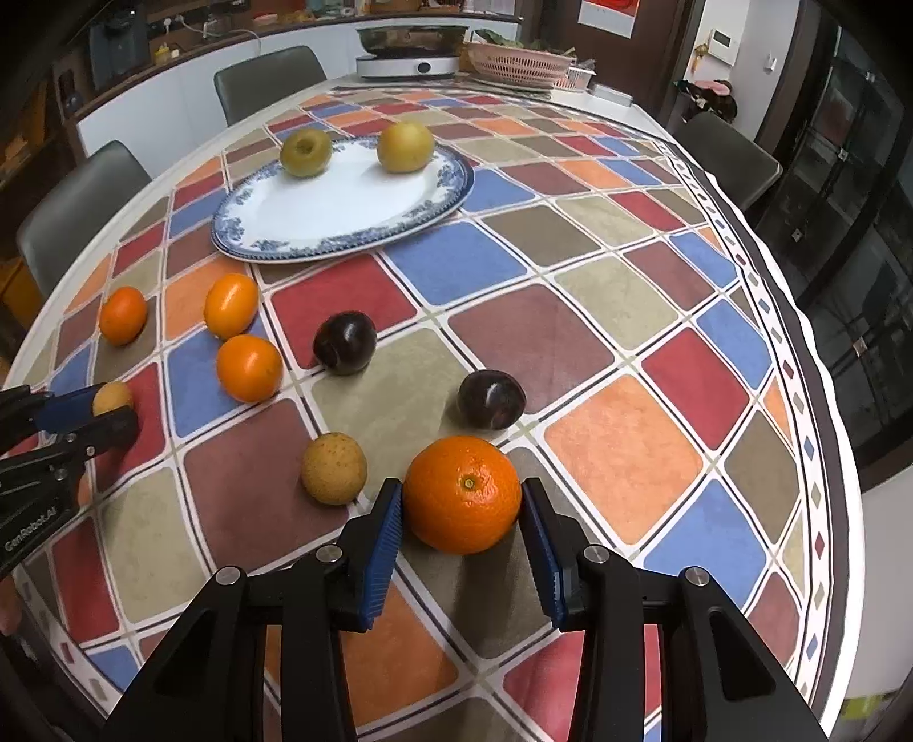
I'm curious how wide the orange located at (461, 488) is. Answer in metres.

0.038

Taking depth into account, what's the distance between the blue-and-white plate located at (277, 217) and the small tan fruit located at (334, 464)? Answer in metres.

0.216

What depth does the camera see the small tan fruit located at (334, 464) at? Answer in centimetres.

11.7

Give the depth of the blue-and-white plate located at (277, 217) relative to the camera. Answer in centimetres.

22.2

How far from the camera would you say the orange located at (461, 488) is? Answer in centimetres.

10.3

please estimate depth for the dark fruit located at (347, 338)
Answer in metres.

0.141

